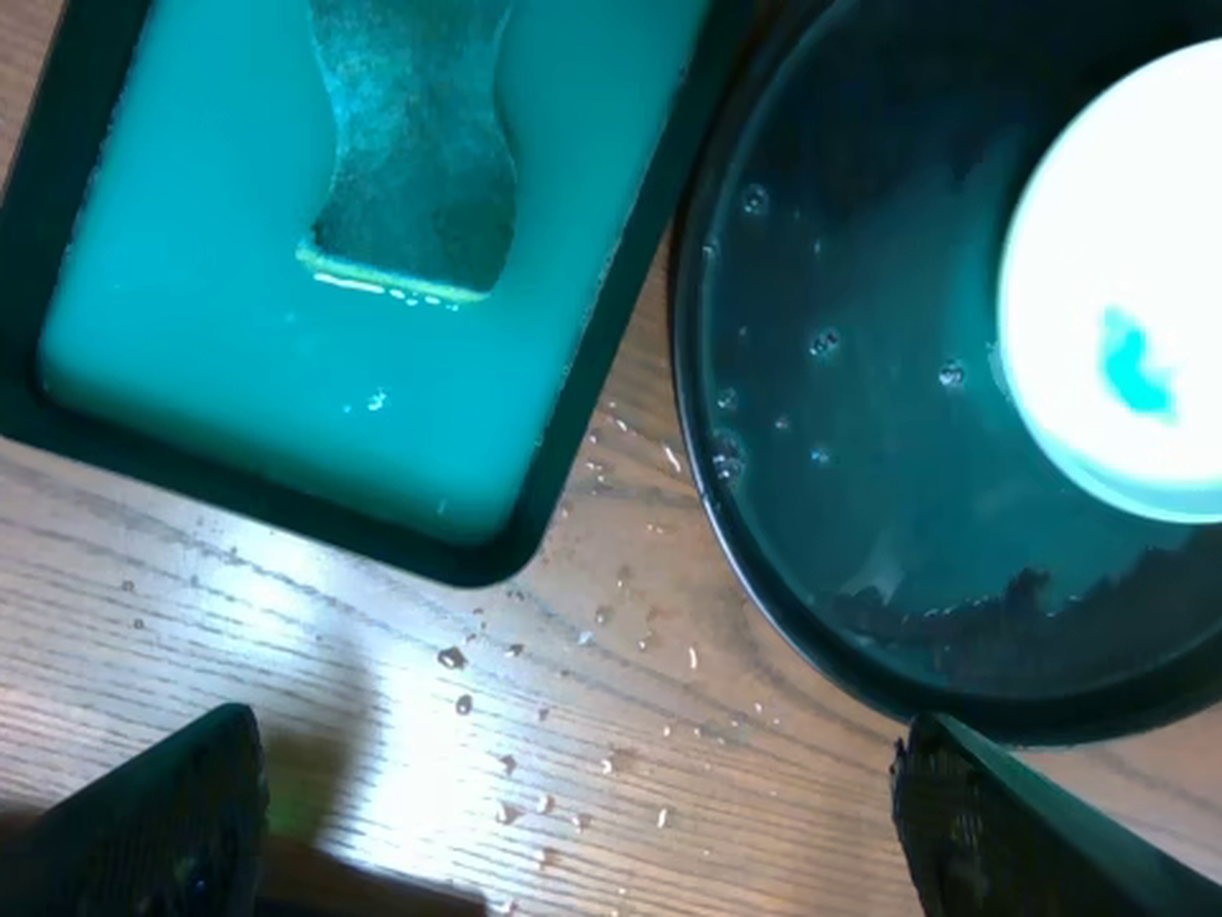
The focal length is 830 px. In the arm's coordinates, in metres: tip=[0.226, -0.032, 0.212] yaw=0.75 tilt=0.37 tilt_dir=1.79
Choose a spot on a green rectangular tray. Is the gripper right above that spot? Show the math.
Green rectangular tray: pixel (197, 281)
Spot straight below the gripper: (462, 470)
Gap right in the image ~ -0.089 m
Gap up in the image ~ 0.067 m
Image right, in the arm's axes = (cos(yaw), sin(yaw)) = (cos(0.75), sin(0.75)) = (0.732, 0.682)
Image up, in the arm's axes = (-sin(yaw), cos(yaw)) = (-0.682, 0.732)
Move = gap right * image right + gap up * image up = -0.089 * (0.732, 0.682) + 0.067 * (-0.682, 0.732) = (-0.111, -0.012) m
New position = tip + move = (0.226, -0.032) + (-0.111, -0.012) = (0.115, -0.044) m
Length of the move = sqrt((-0.111)**2 + (-0.012)**2) = 0.112 m
Lined up (within 0.02 m)? 0.112 >= 0.02, so no
